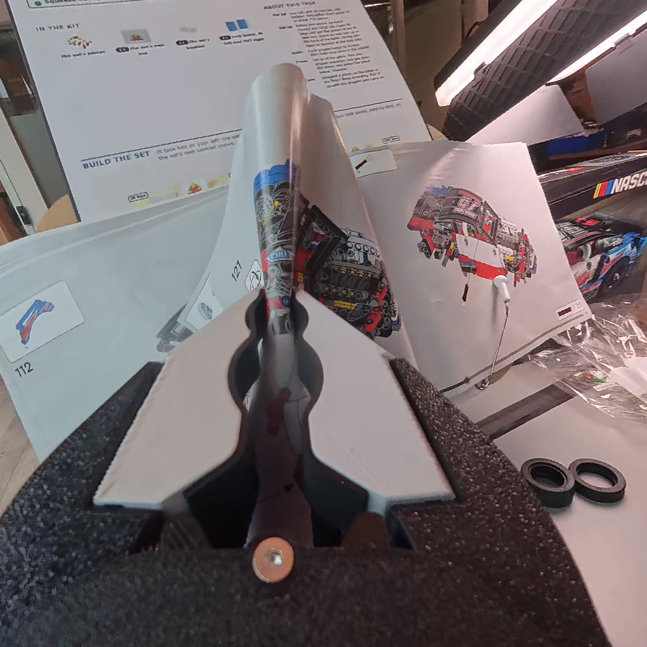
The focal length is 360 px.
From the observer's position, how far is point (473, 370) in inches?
11.04

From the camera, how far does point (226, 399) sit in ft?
0.268

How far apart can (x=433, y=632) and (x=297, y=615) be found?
1.7 centimetres

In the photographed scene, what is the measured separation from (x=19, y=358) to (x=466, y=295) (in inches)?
12.33

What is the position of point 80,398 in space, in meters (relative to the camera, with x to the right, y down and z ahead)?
(-0.148, 0.046, 0.203)

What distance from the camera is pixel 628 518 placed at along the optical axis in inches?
13.64

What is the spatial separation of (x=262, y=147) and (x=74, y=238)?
159mm

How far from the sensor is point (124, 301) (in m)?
0.210

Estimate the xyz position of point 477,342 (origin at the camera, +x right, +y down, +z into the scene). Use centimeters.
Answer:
(11.5, 1.5, 28.8)

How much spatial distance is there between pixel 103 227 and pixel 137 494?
0.212 m

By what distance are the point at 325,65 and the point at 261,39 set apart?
56 mm

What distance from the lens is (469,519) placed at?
0.063 m

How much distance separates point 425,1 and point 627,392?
16.852 ft

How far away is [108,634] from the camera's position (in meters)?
0.041

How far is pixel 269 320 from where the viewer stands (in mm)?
122

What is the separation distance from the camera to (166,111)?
9.97 inches

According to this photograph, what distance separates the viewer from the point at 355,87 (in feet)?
1.011

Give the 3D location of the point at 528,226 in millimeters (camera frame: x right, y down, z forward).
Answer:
(195, -93, 372)
